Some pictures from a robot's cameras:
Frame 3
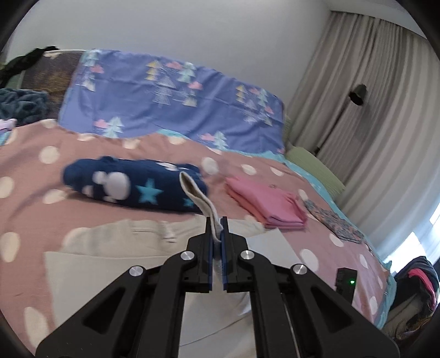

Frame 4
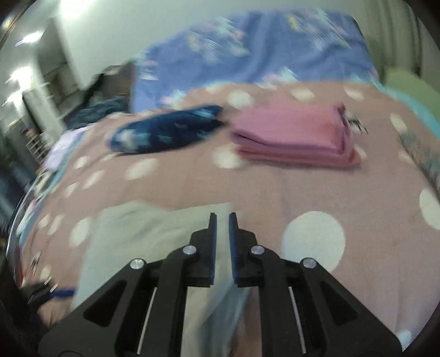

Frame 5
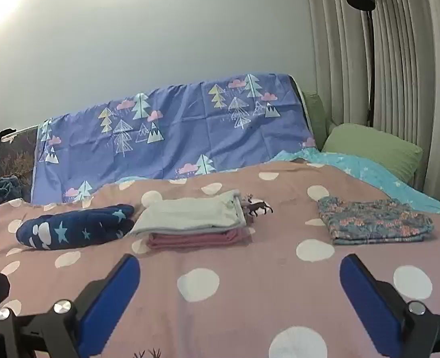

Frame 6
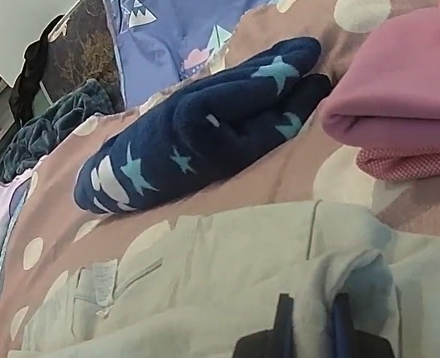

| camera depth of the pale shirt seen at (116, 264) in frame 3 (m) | 0.208 |
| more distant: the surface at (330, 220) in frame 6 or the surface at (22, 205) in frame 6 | surface at (22, 205) in frame 6 |
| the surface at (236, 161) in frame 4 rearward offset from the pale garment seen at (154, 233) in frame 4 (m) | 0.077 |
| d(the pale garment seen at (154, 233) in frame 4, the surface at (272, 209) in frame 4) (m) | 0.142 |
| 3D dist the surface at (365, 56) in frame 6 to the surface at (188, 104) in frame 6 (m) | 0.175 |
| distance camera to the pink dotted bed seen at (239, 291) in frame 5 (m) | 0.335 |
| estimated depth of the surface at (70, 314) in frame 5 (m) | 0.061 |
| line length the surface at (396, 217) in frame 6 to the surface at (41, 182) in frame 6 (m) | 0.803 |
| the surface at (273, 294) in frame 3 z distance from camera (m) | 0.051 |
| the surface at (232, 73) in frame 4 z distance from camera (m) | 0.780 |
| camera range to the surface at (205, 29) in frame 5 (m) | 1.294 |
